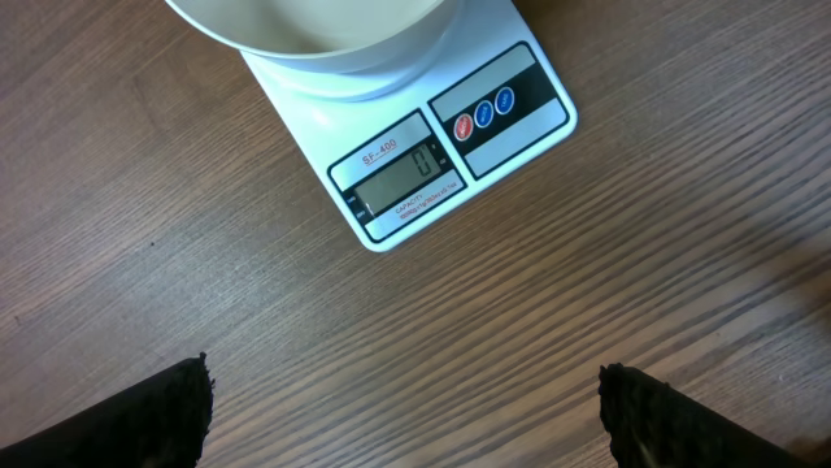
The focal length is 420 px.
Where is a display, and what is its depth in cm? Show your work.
Position in the image: (413, 169)
Edge pixels: (363, 202), (433, 157)
Span in the image = √((433 - 363)² + (202 - 157)²) = 83 px
Real span ≈ 5.0 cm
Depth = focal length · real span / span in the image = 420 · 5.0 / 83 = 25.3 cm
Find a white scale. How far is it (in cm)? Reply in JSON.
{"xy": [413, 130], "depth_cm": 25.2}
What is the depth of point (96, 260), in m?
0.292
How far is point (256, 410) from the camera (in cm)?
28.8
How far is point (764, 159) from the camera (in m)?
0.261
